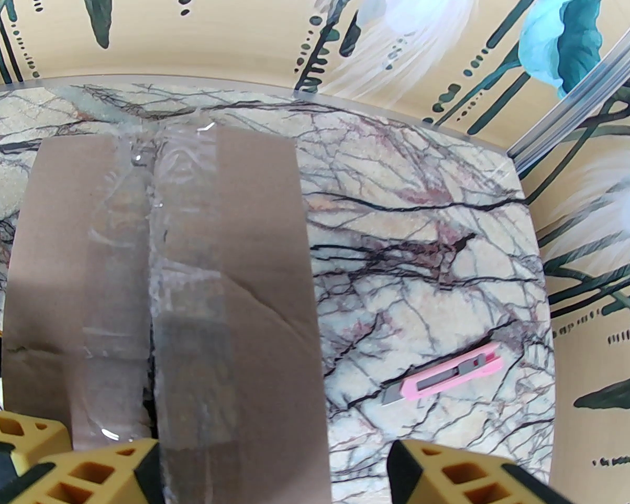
Is pixel [35, 13] out past 0.09 m from the camera?
Yes
From this vantage point, how far off is pixel [426, 84] in metres?
~0.423 m
Roughly how far is pixel [503, 209] from the pink utility knife at [442, 378] in the actual scene in metres?
~0.273 m
need distance pixel [356, 438] to pixel [35, 13]
In metres, please.
~0.583 m
how far away is the pink utility knife at [442, 378] from the camera in this shot
In metres, please.
~0.326 m
Depth of pixel [225, 132] from the viewer in metres?
~0.147 m
Relative to the camera, is pixel [63, 438] farther off than pixel [356, 438]?
No
In three-dimensional space, how far apart are pixel [426, 84] and pixel [398, 29] in metres?
~0.103 m
